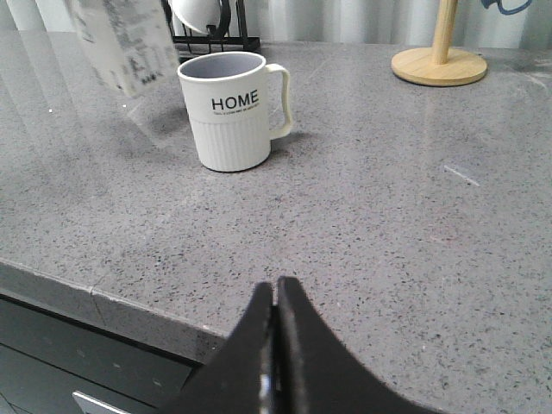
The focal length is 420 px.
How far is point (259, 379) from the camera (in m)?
0.070
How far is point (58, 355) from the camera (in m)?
0.380
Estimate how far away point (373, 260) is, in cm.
31.0
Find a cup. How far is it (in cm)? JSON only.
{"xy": [225, 84], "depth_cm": 36.5}
